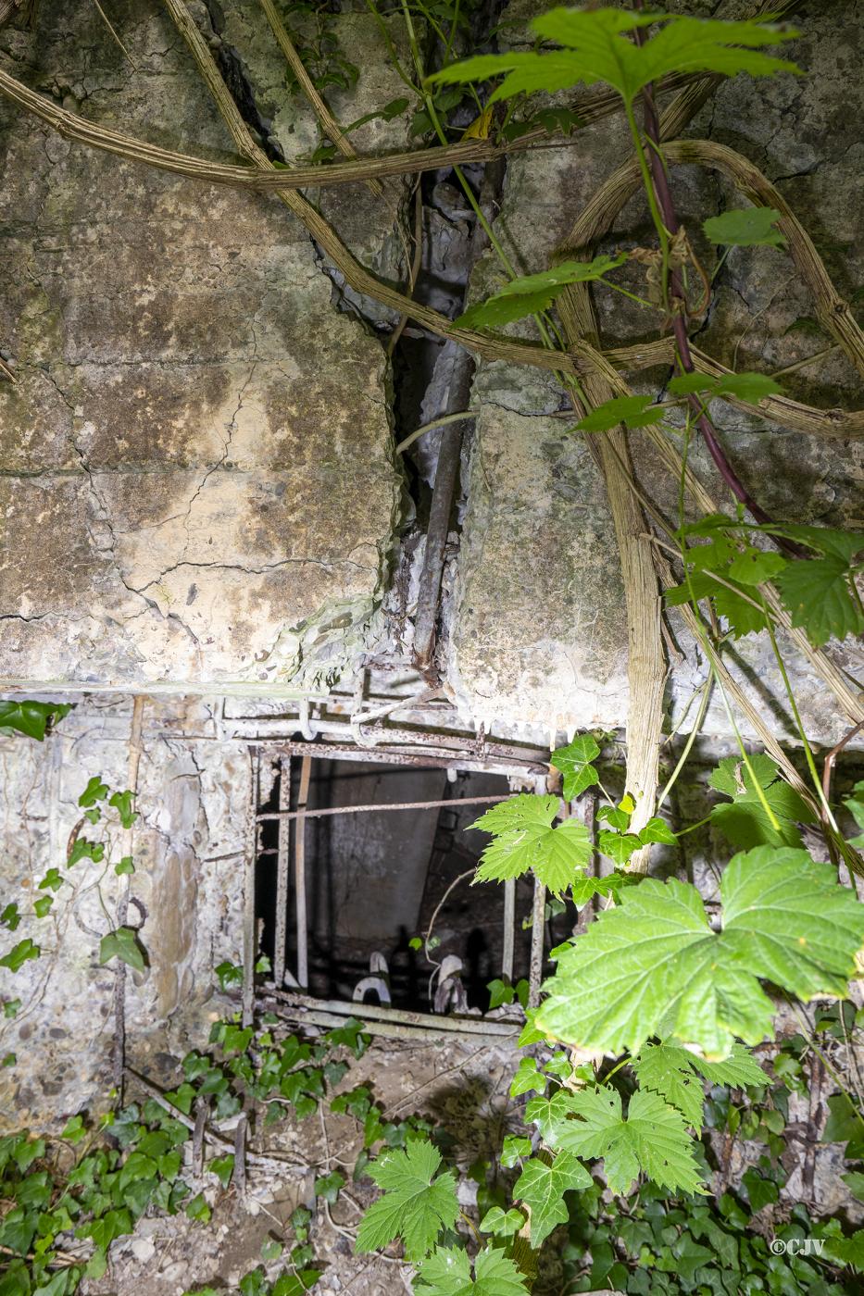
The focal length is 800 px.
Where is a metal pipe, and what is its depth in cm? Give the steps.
Location: (251, 900)
Edges: (245, 1024), (253, 747)
Span in the image = √((253 - 245)² + (1024 - 747)²) = 277 px
True span ≈ 55.6 cm
Depth = focal length × true span / span in the image = 800 × 55.6 / 277 = 160.6 cm
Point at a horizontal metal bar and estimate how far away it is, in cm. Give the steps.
Location: (394, 1014)
Edges: (265, 990), (517, 1032)
Span in the image = √((517 - 265)² + (1032 - 990)²) = 255 px
True span ≈ 51.6 cm
Depth = focal length × true span / span in the image = 800 × 51.6 / 255 = 161.9 cm
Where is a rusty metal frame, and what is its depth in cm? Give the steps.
Location: (284, 818)
Edges: (331, 1026), (417, 732)
Span in the image = √((417 - 331)² + (1026 - 732)²) = 306 px
True span ≈ 59.8 cm
Depth = focal length × true span / span in the image = 800 × 59.8 / 306 = 156.3 cm
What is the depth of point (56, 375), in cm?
124.6
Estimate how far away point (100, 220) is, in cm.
125.7
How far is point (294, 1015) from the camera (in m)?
1.66
